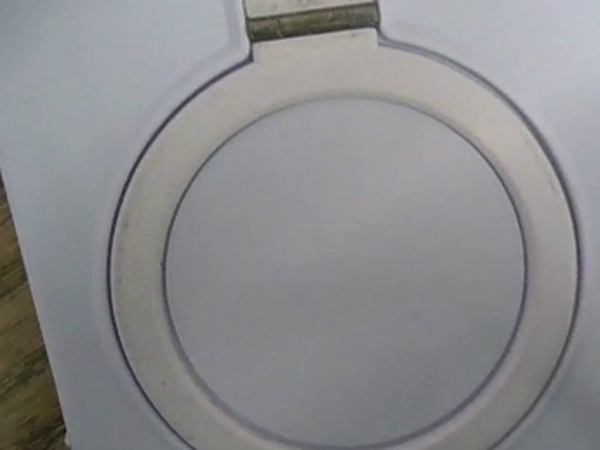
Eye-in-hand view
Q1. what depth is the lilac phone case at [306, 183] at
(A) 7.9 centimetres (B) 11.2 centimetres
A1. A

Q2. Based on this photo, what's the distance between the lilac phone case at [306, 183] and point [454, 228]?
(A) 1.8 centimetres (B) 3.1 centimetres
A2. A

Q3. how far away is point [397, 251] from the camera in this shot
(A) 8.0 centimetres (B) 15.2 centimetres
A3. A

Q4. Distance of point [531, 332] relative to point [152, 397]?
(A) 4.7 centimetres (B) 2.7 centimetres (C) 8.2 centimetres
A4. A

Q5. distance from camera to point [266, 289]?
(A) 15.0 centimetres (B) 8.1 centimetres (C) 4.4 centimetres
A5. B

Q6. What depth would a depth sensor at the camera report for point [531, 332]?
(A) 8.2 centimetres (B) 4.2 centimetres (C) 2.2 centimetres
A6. A

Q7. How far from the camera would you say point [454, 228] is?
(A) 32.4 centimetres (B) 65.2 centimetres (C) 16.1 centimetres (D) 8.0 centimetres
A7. D

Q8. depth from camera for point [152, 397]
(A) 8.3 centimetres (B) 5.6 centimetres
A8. A

